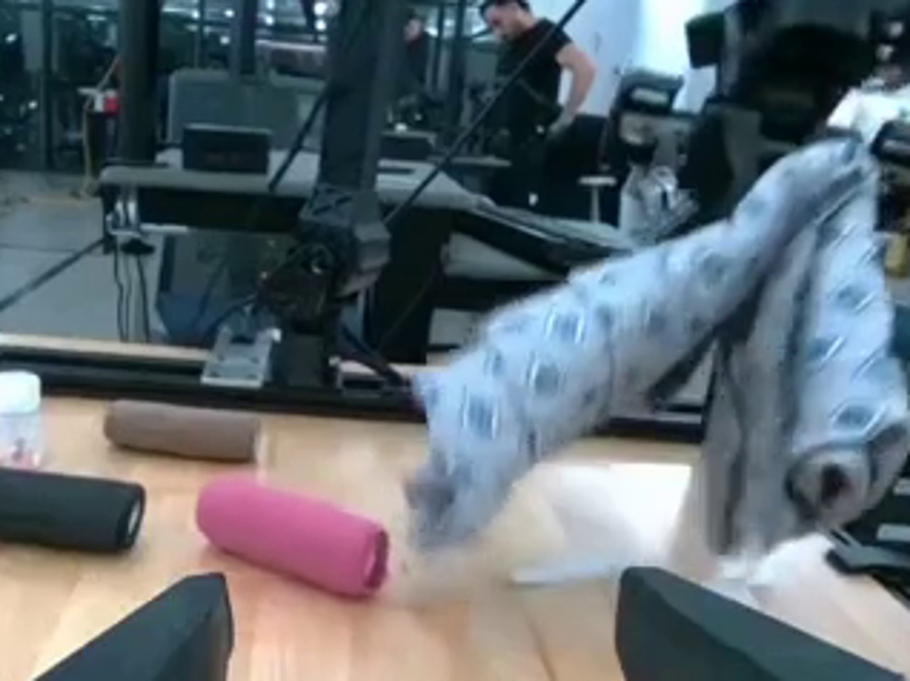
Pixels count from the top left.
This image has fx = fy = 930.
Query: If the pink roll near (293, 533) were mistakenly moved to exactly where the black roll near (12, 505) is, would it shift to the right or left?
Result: left
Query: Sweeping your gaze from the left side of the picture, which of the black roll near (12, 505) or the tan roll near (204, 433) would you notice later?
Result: the tan roll
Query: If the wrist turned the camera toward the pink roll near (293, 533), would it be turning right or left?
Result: left
